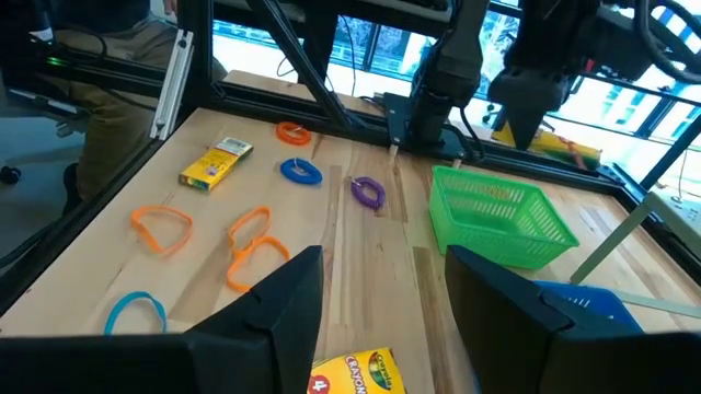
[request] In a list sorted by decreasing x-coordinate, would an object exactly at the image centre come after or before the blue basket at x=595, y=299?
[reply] after
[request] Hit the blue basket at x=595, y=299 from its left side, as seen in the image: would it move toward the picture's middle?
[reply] no
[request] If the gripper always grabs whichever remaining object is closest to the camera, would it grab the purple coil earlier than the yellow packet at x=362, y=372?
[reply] no
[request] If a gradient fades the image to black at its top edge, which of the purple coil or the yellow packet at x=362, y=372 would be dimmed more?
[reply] the purple coil
